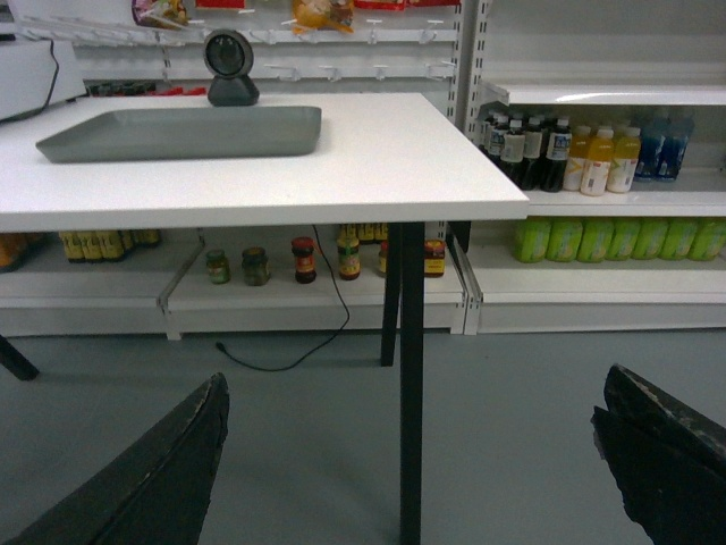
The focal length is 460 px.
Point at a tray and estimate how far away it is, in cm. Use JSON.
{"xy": [109, 136], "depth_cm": 70.4}
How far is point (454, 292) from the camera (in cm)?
137.9
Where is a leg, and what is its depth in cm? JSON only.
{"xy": [14, 360], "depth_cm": 124.4}
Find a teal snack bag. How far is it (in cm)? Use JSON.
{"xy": [598, 229], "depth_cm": 147.3}
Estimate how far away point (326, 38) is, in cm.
136.3
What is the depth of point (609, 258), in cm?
154.8
